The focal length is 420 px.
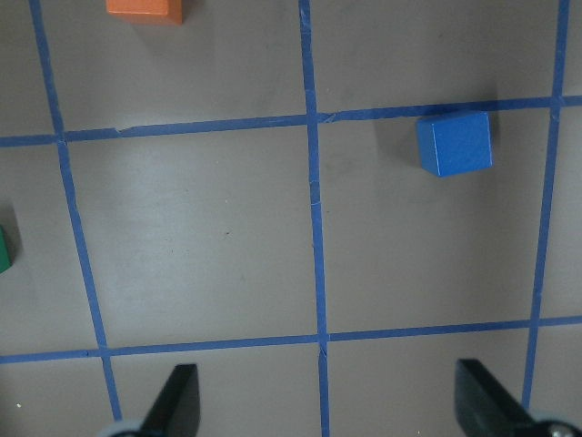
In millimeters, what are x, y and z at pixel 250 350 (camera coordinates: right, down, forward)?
(-48, 149, 475)

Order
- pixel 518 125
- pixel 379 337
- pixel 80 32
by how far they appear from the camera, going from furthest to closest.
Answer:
pixel 379 337 → pixel 518 125 → pixel 80 32

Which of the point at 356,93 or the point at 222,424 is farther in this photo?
the point at 222,424

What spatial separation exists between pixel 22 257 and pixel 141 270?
12.4 cm

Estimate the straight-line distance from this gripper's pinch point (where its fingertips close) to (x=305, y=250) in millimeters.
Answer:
285

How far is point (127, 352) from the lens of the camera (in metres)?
0.474

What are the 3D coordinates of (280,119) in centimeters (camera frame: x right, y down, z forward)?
(-1.2, -9.5, 40.8)

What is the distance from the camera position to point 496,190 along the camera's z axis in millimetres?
430

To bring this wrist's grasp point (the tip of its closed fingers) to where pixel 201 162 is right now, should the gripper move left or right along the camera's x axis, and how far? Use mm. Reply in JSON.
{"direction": "left", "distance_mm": 102}

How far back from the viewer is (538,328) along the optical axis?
0.472 meters

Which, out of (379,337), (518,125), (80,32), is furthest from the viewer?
(379,337)

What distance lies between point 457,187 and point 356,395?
26.4 centimetres

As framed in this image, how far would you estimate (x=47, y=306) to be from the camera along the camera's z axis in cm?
45.7

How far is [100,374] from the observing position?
48.1 centimetres

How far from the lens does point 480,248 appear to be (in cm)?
44.6

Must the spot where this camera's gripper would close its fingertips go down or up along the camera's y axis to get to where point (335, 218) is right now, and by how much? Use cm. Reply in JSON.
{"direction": "up", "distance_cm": 5.7}

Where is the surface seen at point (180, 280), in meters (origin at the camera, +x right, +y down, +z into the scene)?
(-0.120, 0.066, 0.451)

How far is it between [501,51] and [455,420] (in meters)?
0.412

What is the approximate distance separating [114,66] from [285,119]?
6.57 inches

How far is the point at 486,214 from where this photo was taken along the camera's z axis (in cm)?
43.6

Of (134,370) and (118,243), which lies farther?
(134,370)

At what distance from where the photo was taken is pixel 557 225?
44.0 centimetres

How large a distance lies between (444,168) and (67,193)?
1.192 ft

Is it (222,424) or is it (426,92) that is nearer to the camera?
(426,92)

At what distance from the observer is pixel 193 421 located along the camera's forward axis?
137mm

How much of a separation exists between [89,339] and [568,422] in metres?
0.572

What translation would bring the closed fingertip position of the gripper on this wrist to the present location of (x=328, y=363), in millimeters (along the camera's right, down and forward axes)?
(29, 107, 321)
